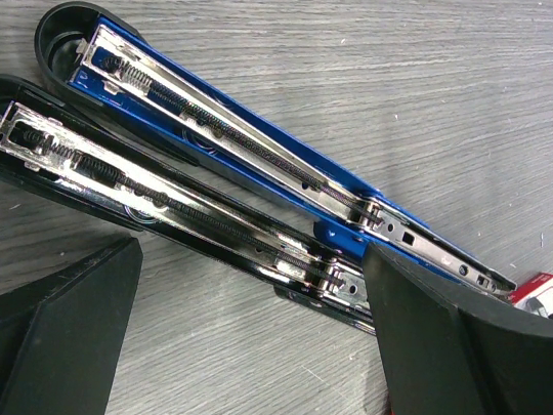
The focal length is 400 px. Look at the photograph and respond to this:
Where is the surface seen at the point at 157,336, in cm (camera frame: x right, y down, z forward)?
(-4.8, 5.2, 16.0)

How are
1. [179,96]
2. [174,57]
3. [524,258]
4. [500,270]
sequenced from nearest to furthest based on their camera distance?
[179,96], [174,57], [500,270], [524,258]

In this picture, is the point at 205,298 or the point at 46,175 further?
the point at 205,298

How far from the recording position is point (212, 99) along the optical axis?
135mm

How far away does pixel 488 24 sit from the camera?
26.7 centimetres

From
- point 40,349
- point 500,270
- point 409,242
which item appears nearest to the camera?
point 40,349

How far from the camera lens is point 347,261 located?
7.07 inches

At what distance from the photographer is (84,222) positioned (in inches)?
5.45

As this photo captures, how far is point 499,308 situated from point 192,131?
0.328 ft

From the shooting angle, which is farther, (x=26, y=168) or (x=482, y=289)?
(x=482, y=289)

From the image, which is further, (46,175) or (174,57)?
(174,57)

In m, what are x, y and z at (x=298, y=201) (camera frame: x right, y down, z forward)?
(0.009, -0.003, 0.164)

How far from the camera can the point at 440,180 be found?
0.26m

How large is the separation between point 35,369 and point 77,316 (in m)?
0.02

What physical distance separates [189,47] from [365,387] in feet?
0.68

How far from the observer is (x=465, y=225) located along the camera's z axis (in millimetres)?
278

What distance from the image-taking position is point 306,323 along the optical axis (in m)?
0.20

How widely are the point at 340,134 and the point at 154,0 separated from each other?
0.346 feet

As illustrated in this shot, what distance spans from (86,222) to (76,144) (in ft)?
0.11

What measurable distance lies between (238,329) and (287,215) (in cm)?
5.7

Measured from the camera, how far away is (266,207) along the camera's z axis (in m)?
0.18

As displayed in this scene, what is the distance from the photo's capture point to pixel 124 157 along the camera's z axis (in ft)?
0.41

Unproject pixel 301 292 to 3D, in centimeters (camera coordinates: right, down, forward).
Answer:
(1.1, 3.6, 17.3)
